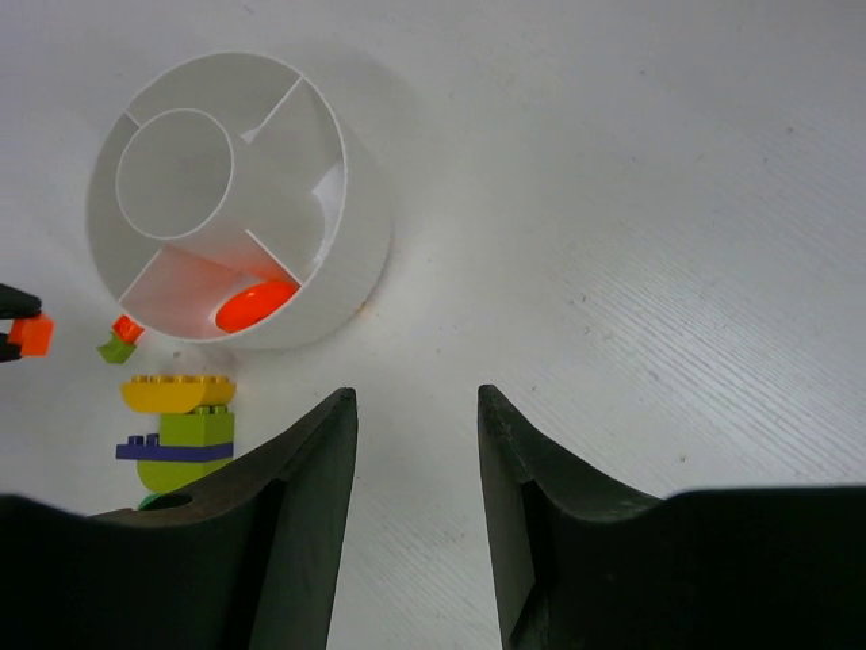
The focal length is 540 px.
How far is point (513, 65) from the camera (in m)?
0.332
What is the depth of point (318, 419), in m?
0.116
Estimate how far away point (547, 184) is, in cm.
31.8
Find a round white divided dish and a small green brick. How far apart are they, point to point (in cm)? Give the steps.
Round white divided dish: at (233, 114), depth ≈ 30.6 cm
Small green brick: at (206, 427), depth ≈ 32.4 cm
Offset across the image ≈ 18.5 cm
Depth offset = 32.4 - 30.6 = 1.8 cm
Total distance = √(offset across the image² + depth offset²) = √(18.5² + 1.8²) = 18.6 cm
